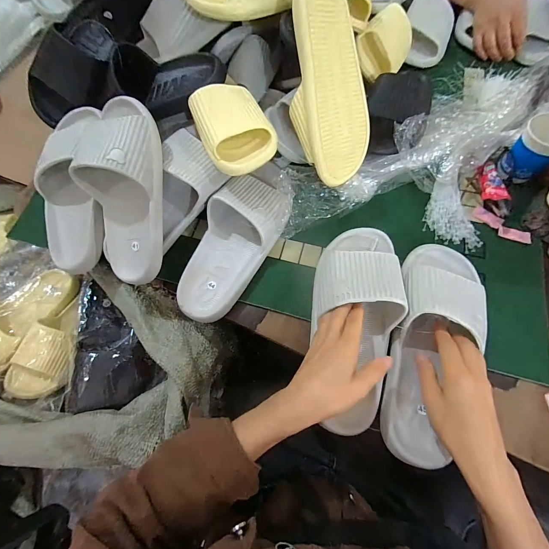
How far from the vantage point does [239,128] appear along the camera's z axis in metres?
0.385

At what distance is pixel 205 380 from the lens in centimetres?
40.0

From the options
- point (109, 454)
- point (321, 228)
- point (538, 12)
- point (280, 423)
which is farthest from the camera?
point (538, 12)

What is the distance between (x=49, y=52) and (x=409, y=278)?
66.5 centimetres

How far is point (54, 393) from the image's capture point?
458mm

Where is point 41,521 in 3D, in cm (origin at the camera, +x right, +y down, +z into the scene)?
(-43.6, 46.1, 47.7)

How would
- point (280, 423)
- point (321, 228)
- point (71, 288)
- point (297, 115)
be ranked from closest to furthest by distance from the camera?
point (280, 423)
point (297, 115)
point (321, 228)
point (71, 288)

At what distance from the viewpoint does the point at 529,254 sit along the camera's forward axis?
1.450 ft

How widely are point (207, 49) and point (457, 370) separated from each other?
59.6 cm

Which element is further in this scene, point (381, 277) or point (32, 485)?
point (32, 485)

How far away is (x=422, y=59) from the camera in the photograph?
0.597 metres

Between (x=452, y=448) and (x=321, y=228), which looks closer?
(x=452, y=448)

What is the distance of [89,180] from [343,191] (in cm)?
36.8

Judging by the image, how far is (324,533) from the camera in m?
0.316

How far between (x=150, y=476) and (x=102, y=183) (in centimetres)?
36.5

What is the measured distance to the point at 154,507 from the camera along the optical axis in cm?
23.8

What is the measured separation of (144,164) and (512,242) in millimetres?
556

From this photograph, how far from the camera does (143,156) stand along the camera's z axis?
353 mm

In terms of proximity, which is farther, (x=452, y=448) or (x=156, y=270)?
(x=156, y=270)

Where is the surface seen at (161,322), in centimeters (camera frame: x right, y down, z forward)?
(-17.5, 7.5, 41.4)

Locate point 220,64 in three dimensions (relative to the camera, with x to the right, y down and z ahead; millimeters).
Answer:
(-79, -301, 404)

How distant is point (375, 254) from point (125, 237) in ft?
1.162

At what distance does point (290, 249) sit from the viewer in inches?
17.71
